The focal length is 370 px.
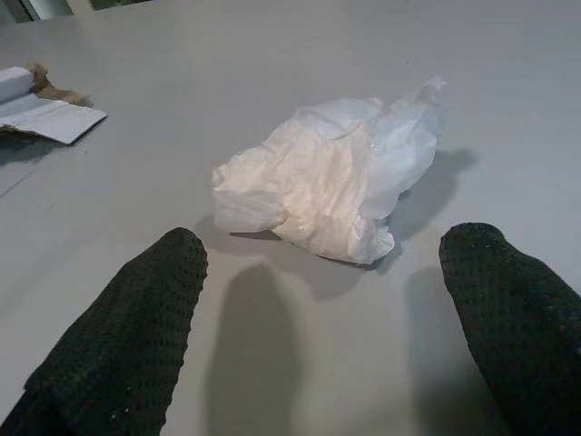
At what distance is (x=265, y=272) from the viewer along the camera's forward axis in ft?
0.421

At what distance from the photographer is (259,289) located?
124 millimetres

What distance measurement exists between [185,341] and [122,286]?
2.2cm

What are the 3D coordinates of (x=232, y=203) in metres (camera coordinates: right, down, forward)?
(-0.021, -0.004, 0.129)

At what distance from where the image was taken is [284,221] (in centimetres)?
12.3

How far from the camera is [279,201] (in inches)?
4.84

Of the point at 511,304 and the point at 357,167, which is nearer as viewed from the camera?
the point at 511,304

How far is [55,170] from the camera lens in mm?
207

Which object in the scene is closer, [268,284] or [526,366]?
[526,366]

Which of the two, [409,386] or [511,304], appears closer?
[511,304]

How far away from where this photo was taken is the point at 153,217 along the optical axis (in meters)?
0.160

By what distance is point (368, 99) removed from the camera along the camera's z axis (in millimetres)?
136

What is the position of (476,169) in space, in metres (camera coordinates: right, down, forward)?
(0.073, -0.019, 0.146)

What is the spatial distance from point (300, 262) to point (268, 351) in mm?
34

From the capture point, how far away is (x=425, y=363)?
0.096m

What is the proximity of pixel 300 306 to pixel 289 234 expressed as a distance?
0.93 inches

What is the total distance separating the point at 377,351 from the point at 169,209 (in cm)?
10.7

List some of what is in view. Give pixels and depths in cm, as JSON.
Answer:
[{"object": "tissue", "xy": [326, 181], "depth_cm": 11.6}]
